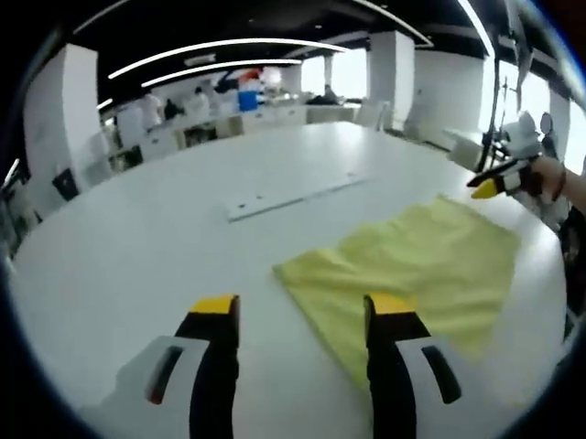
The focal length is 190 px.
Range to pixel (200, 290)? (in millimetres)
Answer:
~180 mm
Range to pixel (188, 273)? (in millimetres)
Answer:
~197 mm
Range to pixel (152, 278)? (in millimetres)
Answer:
~185 mm
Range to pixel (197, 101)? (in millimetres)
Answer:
~1502 mm
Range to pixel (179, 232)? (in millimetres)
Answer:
~258 mm
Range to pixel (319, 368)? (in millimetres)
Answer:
~120 mm
